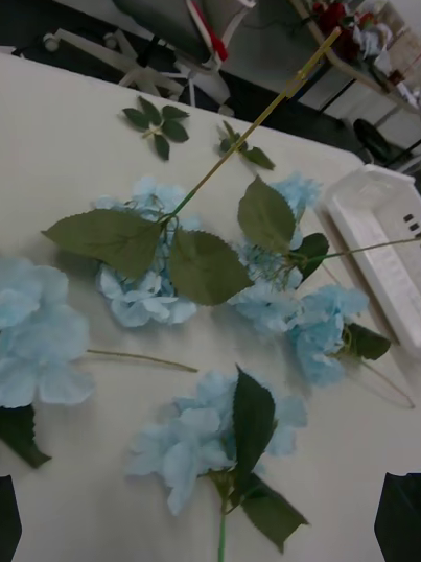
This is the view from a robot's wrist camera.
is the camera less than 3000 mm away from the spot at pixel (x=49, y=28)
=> yes
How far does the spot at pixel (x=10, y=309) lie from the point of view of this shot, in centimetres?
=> That's 23.6 cm.
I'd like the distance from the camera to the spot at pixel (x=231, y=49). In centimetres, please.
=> I'd say 254.5 cm.
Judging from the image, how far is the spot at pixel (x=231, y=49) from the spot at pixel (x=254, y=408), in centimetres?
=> About 271.2 cm, straight-line.
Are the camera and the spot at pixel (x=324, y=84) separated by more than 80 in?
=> yes
